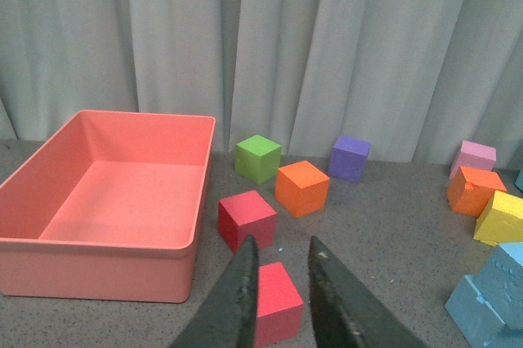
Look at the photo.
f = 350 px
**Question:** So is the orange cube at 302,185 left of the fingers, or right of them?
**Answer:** My answer: right.

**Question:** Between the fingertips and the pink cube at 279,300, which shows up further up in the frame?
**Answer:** The fingertips are further up in the frame.

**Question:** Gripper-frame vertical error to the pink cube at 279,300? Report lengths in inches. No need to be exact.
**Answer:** The gripper should go 8in down.

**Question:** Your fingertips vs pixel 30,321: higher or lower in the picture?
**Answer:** The fingertips are higher in the picture.

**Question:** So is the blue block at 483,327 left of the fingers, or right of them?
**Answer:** My answer: right.

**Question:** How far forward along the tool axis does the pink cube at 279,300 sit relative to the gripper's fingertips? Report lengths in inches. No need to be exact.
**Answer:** Approximately 7in.

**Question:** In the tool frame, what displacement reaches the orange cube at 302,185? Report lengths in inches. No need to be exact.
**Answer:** It's 3in right, 8in down and 15in forward.

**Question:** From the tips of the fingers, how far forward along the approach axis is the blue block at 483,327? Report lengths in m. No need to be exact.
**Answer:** The blue block at 483,327 is 0.16m ahead.

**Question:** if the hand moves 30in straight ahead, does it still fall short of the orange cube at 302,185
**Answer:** No.

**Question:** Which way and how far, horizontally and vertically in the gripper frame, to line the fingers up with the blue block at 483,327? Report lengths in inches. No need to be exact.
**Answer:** The gripper should go 10in right and 10in down.

